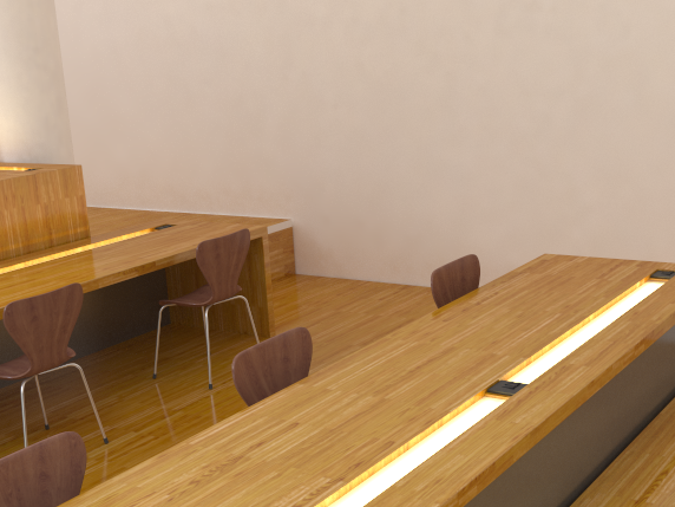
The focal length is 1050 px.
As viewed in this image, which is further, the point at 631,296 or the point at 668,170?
the point at 668,170

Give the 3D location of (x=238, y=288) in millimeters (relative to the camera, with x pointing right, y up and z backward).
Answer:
(-481, -174, -5099)

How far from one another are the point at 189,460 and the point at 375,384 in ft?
2.21

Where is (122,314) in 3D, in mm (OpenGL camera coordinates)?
(-1180, -337, -5705)

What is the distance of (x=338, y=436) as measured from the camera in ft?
8.58

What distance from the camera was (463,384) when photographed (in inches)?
116

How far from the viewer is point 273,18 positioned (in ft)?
22.2

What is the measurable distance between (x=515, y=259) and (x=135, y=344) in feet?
7.38

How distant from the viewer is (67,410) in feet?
15.4

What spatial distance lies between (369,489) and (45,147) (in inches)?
159

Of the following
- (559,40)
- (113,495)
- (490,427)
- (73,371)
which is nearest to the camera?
(113,495)

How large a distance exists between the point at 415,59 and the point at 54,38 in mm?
2066

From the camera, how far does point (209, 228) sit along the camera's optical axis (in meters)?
5.57

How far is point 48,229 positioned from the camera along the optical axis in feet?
17.4

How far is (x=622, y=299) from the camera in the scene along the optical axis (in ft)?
12.5

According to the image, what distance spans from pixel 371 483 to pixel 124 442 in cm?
213

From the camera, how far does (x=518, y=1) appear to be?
5.85m

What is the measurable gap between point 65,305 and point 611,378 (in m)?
2.11

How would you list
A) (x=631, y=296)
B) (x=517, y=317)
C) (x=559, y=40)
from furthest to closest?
(x=559, y=40) → (x=631, y=296) → (x=517, y=317)

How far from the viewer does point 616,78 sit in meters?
5.63

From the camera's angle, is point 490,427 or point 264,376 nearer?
point 490,427

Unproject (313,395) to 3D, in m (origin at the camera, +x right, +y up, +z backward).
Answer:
(-0.07, -0.40, -2.93)

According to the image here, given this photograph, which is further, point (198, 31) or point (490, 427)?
point (198, 31)
